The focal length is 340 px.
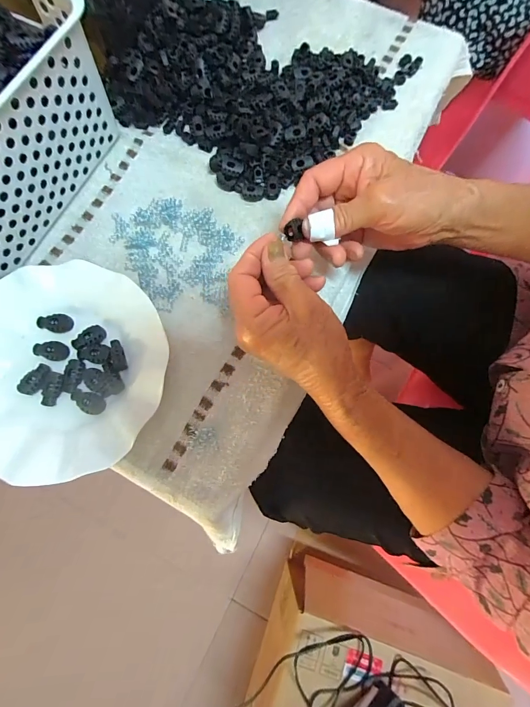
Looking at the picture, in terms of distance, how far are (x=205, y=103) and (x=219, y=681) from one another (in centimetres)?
97.3

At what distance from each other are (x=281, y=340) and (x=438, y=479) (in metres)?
0.171

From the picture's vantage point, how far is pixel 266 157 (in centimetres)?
33.9

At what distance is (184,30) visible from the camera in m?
0.362

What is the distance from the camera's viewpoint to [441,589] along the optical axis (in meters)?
0.363

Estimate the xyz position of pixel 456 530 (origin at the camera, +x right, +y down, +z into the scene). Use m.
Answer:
(0.148, 0.137, 0.264)

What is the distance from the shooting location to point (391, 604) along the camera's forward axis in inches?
22.11

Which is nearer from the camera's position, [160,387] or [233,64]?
[160,387]

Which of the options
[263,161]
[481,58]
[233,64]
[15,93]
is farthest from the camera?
[481,58]

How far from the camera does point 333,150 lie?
14.19 inches

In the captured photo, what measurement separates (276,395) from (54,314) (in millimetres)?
214

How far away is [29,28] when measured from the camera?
309mm

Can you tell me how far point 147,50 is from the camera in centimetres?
35.4

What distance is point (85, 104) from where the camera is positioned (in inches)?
12.07

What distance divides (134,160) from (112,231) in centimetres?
8.8

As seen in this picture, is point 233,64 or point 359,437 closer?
point 359,437

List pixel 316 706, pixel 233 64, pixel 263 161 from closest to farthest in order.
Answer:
pixel 263 161, pixel 233 64, pixel 316 706

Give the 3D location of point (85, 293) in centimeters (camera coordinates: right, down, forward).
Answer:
(-16.4, -5.5, 31.2)

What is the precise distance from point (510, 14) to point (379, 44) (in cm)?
34.0

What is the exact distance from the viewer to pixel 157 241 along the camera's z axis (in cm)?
33.5

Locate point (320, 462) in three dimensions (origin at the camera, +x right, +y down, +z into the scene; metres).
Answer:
(0.058, 0.114, 0.358)

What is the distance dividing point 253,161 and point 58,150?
177 mm

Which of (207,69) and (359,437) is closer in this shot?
(359,437)
